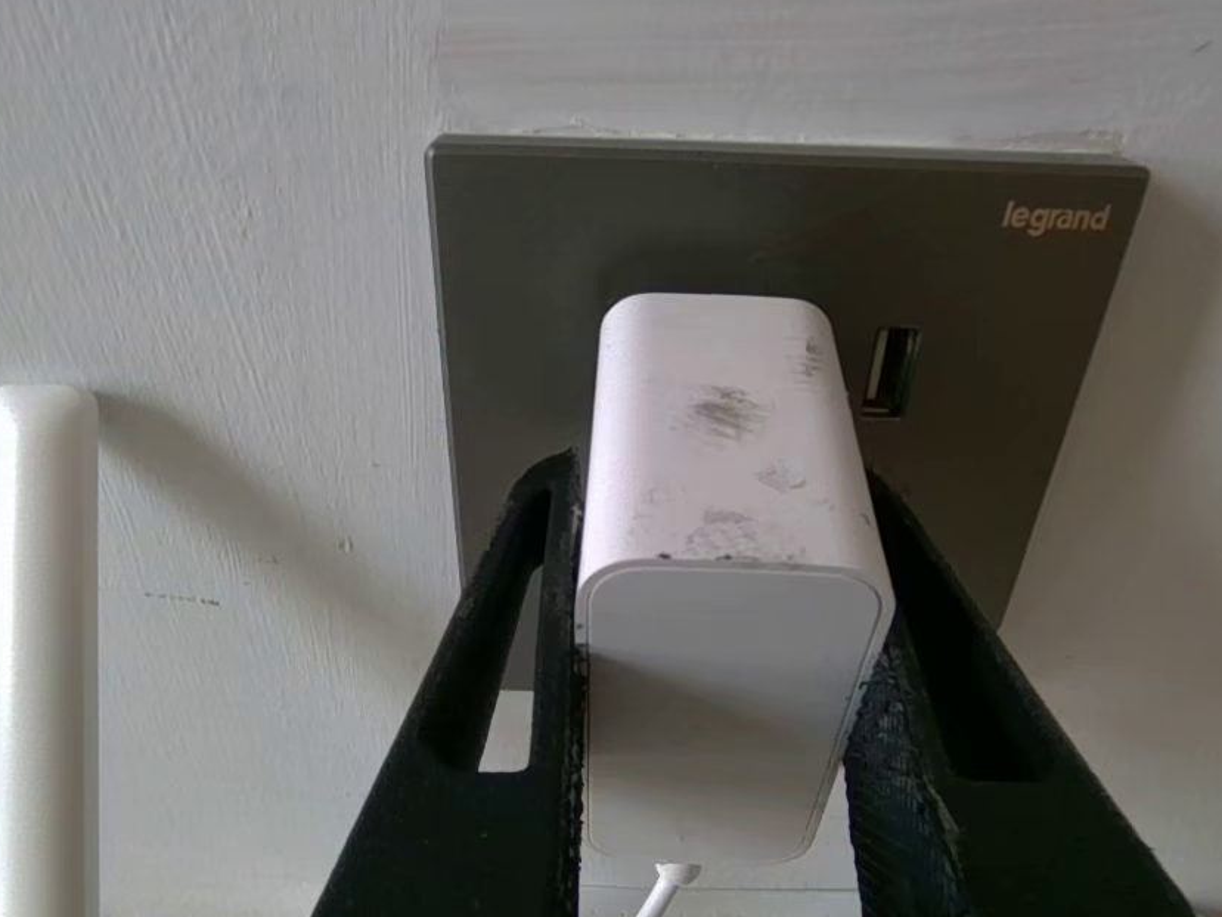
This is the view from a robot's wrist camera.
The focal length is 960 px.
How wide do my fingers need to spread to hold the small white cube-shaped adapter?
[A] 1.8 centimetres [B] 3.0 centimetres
B
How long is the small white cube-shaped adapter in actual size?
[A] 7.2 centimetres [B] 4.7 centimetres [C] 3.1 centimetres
A
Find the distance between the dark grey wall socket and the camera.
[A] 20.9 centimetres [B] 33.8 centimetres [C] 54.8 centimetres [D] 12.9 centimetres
D
